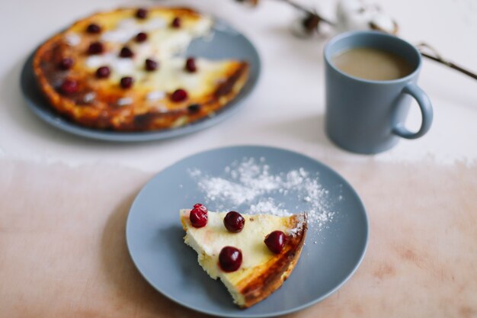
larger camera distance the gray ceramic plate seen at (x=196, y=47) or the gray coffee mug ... The gray ceramic plate.
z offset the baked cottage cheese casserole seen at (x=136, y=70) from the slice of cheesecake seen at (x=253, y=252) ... 18.8 centimeters.
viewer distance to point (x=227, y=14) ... 96.4 centimeters.
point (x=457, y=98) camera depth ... 81.2 centimeters.
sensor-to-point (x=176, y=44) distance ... 86.6 centimeters.
